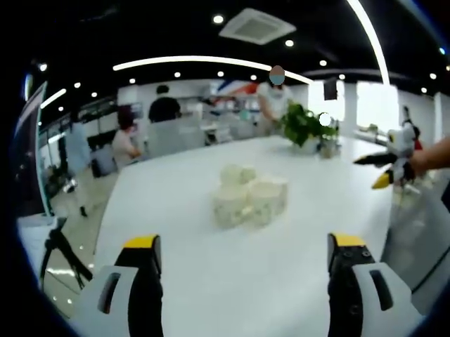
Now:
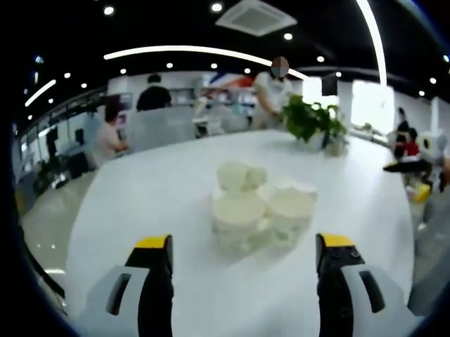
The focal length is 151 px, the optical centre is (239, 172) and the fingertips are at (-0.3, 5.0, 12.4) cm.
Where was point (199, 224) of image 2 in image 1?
[203, 219]
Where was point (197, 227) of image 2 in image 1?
[201, 221]
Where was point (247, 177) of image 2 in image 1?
[241, 175]
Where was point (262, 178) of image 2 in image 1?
[252, 175]
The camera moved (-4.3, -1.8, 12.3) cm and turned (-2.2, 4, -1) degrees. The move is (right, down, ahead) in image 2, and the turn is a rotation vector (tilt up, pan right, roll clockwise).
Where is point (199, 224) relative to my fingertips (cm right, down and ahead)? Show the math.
Same point in image 1: (203, 219)
Lens distortion: too large to triangulate
Depth by eye ≈ 28.0 cm
Right of the camera ≈ -8.0 cm
Down from the camera ≈ 10.3 cm
Offset = (right, down, depth) - fingertips = (-8.0, 10.3, 28.0) - (-0.3, 5.0, 12.4) = (-7.7, 5.3, 15.6) cm
Between the fingers? no
